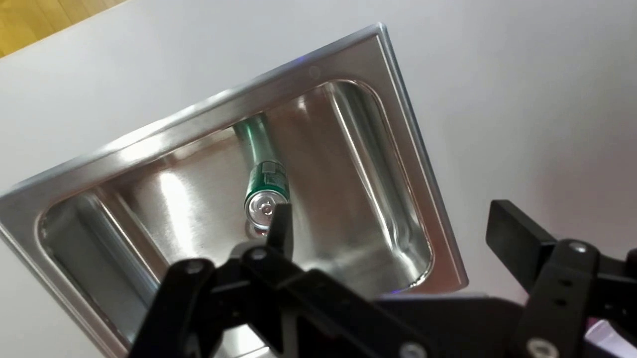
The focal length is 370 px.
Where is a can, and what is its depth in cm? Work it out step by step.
Pixel: (268, 188)
Edges: (247, 190), (289, 199)
Size in pixels = sqrt((289 - 247)^2 + (199 - 190)^2) = 43 px
Physical size ≈ 5.2 cm
Distance from the camera = focal length * physical size / size in pixels = 370 * 5.2 / 43 = 44.7 cm
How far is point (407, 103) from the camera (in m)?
0.408
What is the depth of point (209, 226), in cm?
54.4
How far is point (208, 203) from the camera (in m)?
0.530
